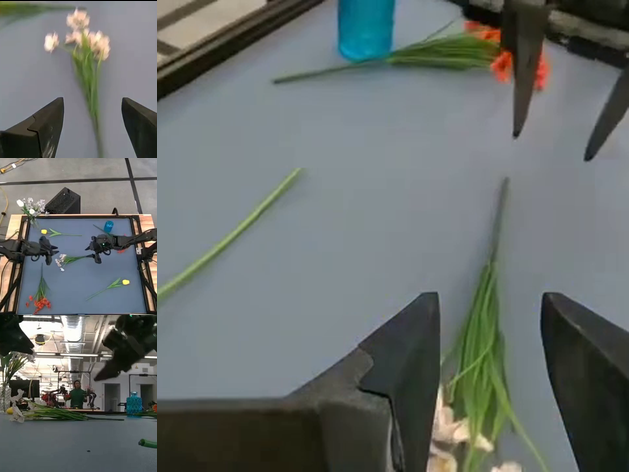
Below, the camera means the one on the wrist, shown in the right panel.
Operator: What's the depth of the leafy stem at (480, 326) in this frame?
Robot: 29.5 cm.
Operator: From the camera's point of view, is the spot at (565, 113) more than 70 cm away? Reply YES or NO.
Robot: NO.
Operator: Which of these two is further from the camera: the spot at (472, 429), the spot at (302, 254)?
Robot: The spot at (302, 254).
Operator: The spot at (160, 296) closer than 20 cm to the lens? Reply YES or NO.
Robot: NO.
